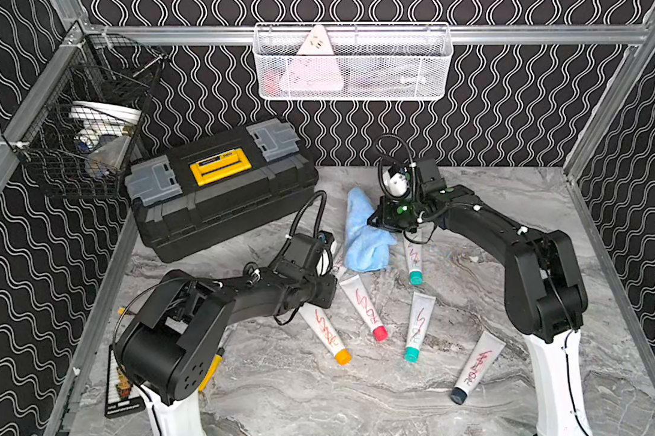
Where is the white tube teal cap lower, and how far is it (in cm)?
(421, 308), 95.3 cm
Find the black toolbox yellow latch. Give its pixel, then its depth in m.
(222, 188), 0.963 m
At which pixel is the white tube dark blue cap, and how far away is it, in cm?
(490, 346), 91.2 cm
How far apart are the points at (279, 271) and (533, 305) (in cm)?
41.1
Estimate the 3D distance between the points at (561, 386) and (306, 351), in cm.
47.0
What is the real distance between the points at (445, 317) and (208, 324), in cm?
59.7
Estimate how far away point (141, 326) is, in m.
0.515
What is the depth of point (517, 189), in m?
1.198
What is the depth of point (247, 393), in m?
0.859
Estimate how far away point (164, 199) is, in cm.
93.6
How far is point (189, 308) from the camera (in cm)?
55.4
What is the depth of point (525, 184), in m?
1.204
